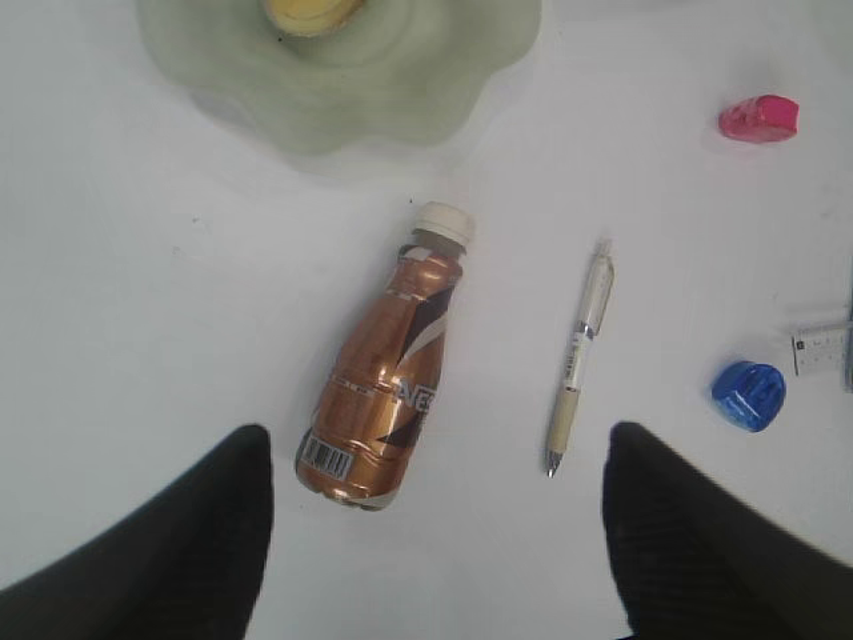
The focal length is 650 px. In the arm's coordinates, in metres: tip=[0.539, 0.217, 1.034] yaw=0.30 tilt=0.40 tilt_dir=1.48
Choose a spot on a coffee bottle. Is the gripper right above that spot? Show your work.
Coffee bottle: at (384, 367)
Where the gripper would land: (365, 361)
Error right in the image ≈ 0.010 m
Error up in the image ≈ -0.003 m
Image right, in the arm's axes = (cos(yaw), sin(yaw)) = (cos(0.30), sin(0.30)) = (0.955, 0.296)
Image up, in the arm's axes = (-sin(yaw), cos(yaw)) = (-0.296, 0.955)
Move = error right × image right + error up × image up = 0.010 × (0.955, 0.296) + (-0.003) × (-0.296, 0.955) = (0.010, 0.000) m
New position = tip + move = (0.539, 0.217) + (0.010, 0.000) = (0.549, 0.217) m
Length of the move = √(0.010² + 0.000²) = 0.010 m
Lined up (within 0.02 m)? 0.010 < 0.02, so yes
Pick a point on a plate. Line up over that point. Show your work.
Plate: at (400, 94)
Where the gripper would land: (365, 361)
Error right in the image ≈ 0.022 m
Error up in the image ≈ 0.151 m
Image right, in the arm's axes = (cos(yaw), sin(yaw)) = (cos(0.30), sin(0.30)) = (0.955, 0.296)
Image up, in the arm's axes = (-sin(yaw), cos(yaw)) = (-0.296, 0.955)
Move = error right × image right + error up × image up = 0.022 × (0.955, 0.296) + 0.151 × (-0.296, 0.955) = (-0.024, 0.151) m
New position = tip + move = (0.539, 0.217) + (-0.024, 0.151) = (0.515, 0.368) m
Length of the move = √((-0.024)² + 0.151²) = 0.153 m
Lined up before moving (within 0.02 m)? 0.153 ≥ 0.02, so no
